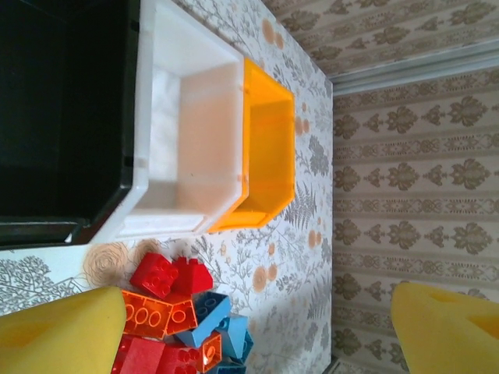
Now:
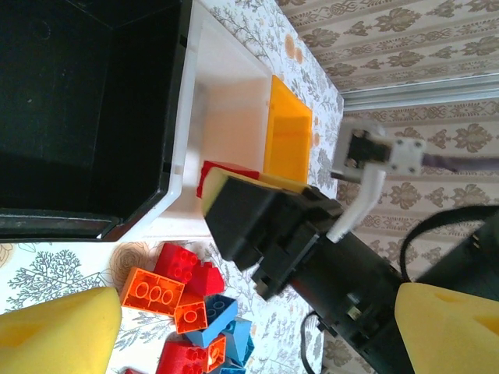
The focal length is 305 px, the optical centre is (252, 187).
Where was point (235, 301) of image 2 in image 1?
[226, 297]
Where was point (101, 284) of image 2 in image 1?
[76, 289]
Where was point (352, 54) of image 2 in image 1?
[336, 35]
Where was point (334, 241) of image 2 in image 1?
moved
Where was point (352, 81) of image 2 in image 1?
[339, 64]
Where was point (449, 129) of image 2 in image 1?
[443, 105]
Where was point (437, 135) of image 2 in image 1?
[430, 111]
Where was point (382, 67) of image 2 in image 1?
[368, 46]
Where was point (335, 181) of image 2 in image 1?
[330, 167]
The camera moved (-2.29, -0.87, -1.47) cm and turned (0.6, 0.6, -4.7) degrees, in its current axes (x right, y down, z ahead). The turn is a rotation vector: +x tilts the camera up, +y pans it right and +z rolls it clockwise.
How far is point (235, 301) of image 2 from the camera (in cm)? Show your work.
Match in image 1: (226, 297)
Lens distortion: small
Corrected for the turn = (226, 297) rotated by (-0.6, -0.6, 4.7) degrees = (214, 298)
Shift in x = 214 - 235 = -21 px
Pixels from centre = 214 - 252 = -38 px
Depth = (focal length × move right - pixels from centre × move ahead) / shift = (305 × (-2.29) - (-38) × (-1.47)) / (-21) = (-698.45 - 55.86) / (-21) = -754.31 / (-21) = 35.9 cm
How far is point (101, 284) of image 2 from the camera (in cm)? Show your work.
Match in image 1: (76, 289)
Lens distortion: small
Corrected for the turn = (76, 289) rotated by (-0.6, -0.6, 4.7) degrees = (63, 278)
Shift in x = 63 - 101 = -38 px
Pixels from centre = 63 - 252 = -189 px
Depth = (focal length × move right - pixels from centre × move ahead) / shift = (305 × (-2.29) - (-189) × (-1.47)) / (-38) = (-698.45 - 277.83) / (-38) = -976.28 / (-38) = 25.7 cm
